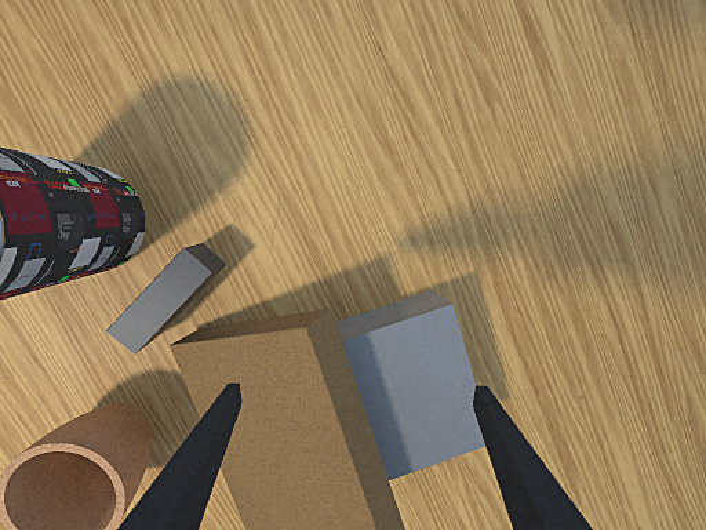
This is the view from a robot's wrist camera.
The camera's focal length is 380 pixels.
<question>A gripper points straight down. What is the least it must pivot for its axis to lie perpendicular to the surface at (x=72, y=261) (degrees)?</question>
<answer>about 90°</answer>
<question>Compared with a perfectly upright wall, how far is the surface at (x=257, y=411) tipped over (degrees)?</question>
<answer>about 56°</answer>
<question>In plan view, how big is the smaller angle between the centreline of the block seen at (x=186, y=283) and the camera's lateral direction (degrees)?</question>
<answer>about 46°</answer>
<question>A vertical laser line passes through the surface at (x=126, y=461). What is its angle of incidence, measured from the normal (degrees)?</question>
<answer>about 87°</answer>
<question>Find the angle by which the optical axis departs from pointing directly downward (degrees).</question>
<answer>about 9°</answer>
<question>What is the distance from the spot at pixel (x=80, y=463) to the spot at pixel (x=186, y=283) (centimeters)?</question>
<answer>about 15.1 cm</answer>
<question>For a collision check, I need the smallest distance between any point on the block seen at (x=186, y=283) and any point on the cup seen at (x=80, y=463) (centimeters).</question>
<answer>about 4.6 cm</answer>
